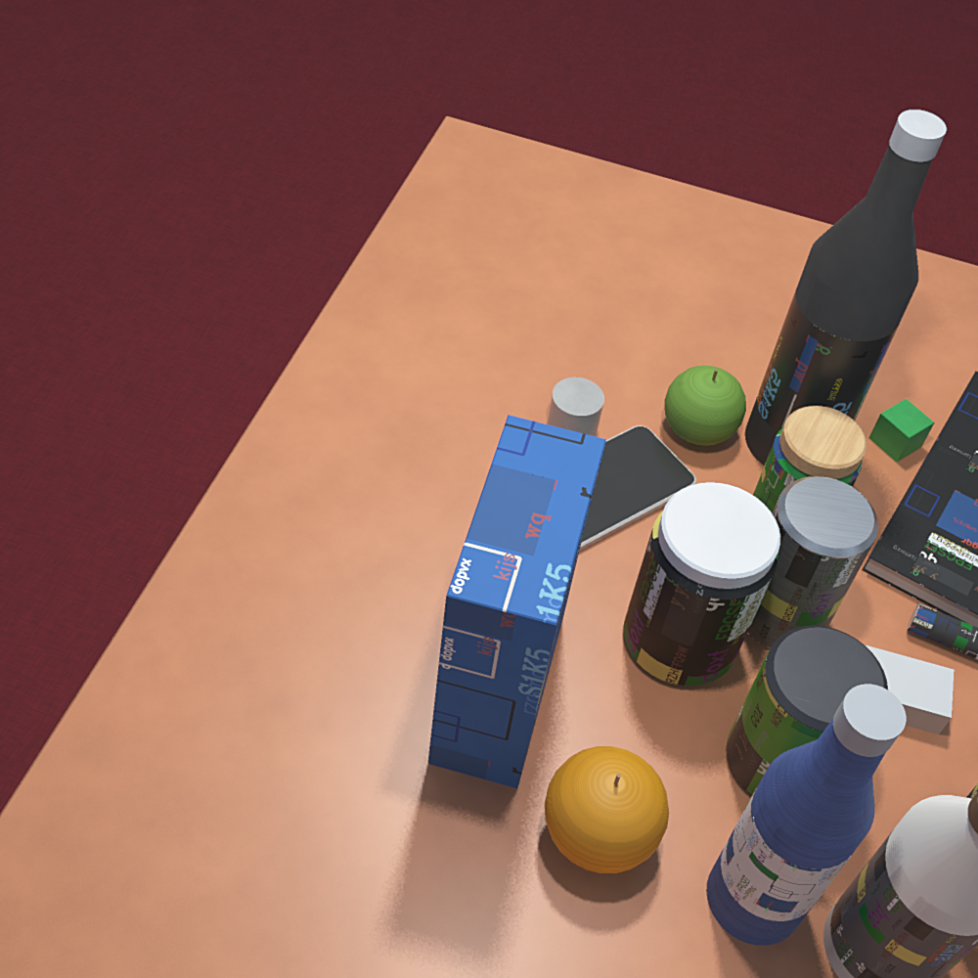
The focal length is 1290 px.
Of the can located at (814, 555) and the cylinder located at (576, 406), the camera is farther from the cylinder.
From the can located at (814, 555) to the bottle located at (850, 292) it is 7.2 in.
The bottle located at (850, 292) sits 34.1 in from the camera.
